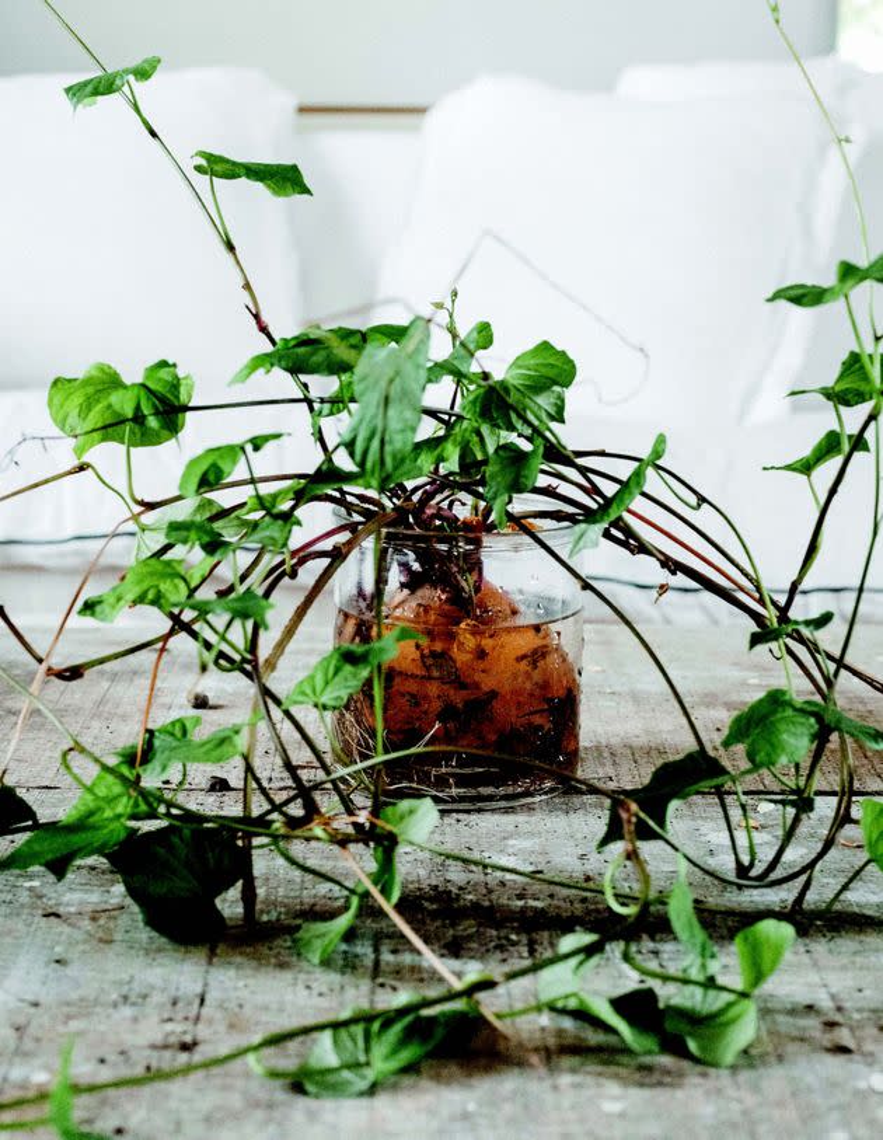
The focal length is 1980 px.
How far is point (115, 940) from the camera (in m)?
0.84
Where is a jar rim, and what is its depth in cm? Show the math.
Location: (485, 537)
Edge pixels: (334, 515), (572, 532)
Apparent span = √((572 − 334)² + (532 − 515)²) = 239 px
Real span ≈ 11.5 cm
Depth = focal length × real span ÷ apparent span = 1980 × 11.5 ÷ 239 = 95.3 cm
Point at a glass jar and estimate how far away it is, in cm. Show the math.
Location: (467, 661)
Edge pixels: (453, 534), (481, 798)
Apparent span = √((481 − 453)² + (798 − 534)²) = 265 px
Real span ≈ 12.9 cm
Depth = focal length × real span ÷ apparent span = 1980 × 12.9 ÷ 265 = 96.4 cm
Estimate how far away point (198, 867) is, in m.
0.84
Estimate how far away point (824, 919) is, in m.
0.86
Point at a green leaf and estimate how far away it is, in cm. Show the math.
Location: (376, 1050)
Edge pixels: (293, 1080), (473, 1014)
Apparent span = √((473 − 293)² + (1080 − 1014)²) = 192 px
Real span ≈ 7.2 cm
Depth = focal length × real span ÷ apparent span = 1980 × 7.2 ÷ 192 = 74.2 cm
